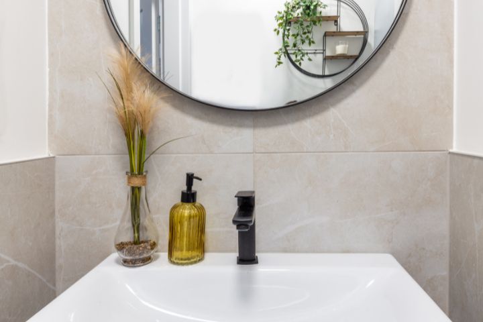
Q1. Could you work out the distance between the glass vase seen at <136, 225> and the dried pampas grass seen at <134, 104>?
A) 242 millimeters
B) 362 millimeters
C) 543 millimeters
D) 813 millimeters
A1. A

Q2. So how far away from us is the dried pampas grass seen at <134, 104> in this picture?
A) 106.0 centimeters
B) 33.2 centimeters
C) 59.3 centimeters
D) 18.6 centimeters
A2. A

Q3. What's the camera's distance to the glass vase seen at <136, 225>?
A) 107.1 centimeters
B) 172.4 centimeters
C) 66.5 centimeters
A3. A

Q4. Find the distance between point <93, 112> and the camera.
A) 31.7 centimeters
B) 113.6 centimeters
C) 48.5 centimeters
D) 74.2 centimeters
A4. B

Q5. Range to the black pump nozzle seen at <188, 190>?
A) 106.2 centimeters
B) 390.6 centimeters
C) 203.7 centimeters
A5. A

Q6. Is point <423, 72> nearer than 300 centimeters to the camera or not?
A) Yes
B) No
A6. A

